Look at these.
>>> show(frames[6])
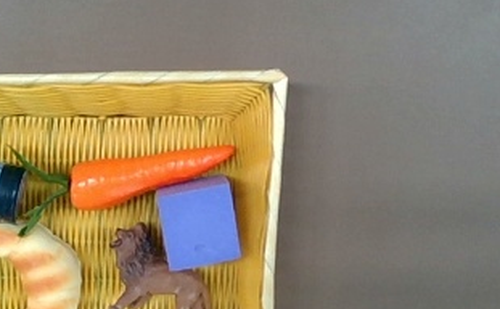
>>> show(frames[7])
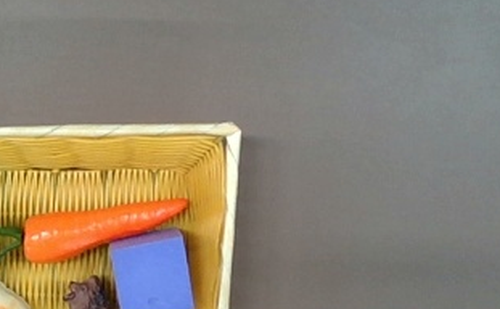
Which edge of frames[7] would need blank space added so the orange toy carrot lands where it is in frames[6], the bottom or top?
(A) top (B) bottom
B
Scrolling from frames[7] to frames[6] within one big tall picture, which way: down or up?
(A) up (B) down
B
